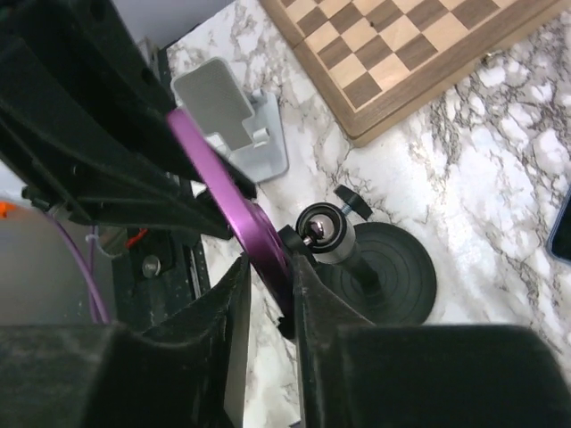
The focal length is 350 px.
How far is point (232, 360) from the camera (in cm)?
7.8
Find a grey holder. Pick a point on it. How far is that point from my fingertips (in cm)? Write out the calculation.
Where the fingertips would meet: pixel (273, 262), depth ≈ 14.9 cm
Grey holder: pixel (241, 125), depth ≈ 36.3 cm
Forward = object depth - fingertip depth = 36.3 - 14.9 = 21.4 cm
Right of the fingertips ≈ -4.2 cm
Down from the fingertips ≈ -11.4 cm
Straight-line distance = sqrt(forward^2 + right^2 + down^2) = sqrt(21.4^2 + (-4.2)^2 + (-11.4)^2) = 24.6 cm
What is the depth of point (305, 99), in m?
0.416
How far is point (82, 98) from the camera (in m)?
0.163
